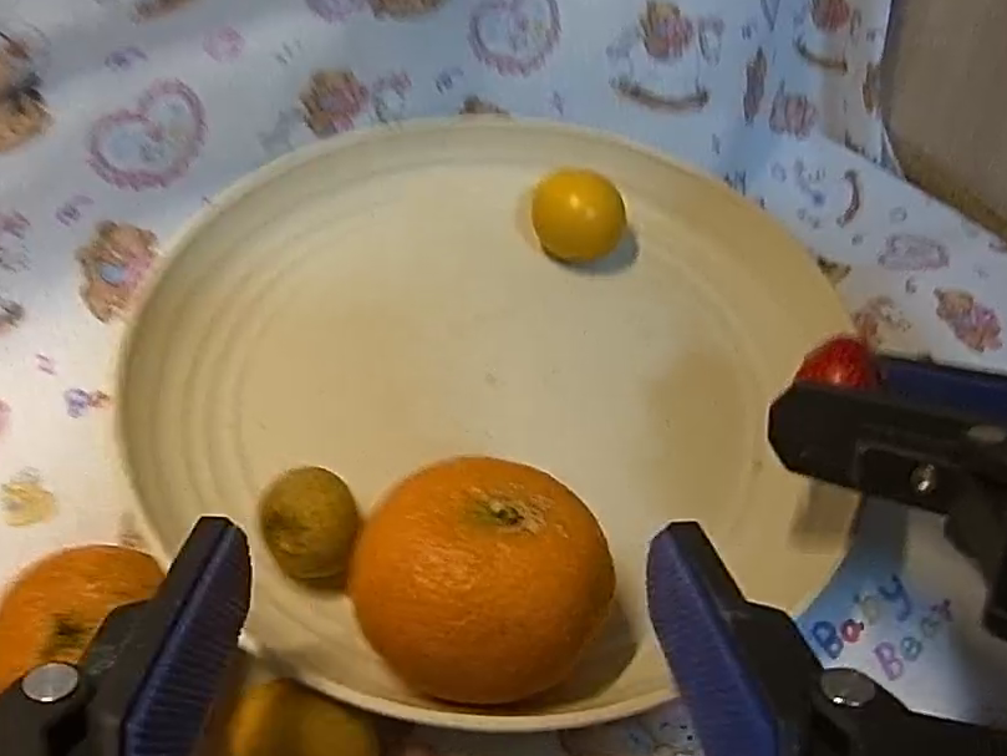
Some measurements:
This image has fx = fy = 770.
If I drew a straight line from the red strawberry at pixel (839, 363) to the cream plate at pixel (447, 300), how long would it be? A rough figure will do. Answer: approx 5 inches
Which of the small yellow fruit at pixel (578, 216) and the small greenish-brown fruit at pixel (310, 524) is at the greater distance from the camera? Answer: the small yellow fruit
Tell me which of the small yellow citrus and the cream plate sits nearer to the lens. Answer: The small yellow citrus sits closer.
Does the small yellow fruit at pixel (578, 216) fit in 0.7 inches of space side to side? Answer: no
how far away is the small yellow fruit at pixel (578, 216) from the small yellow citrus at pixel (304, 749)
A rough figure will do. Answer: I get 7 inches.
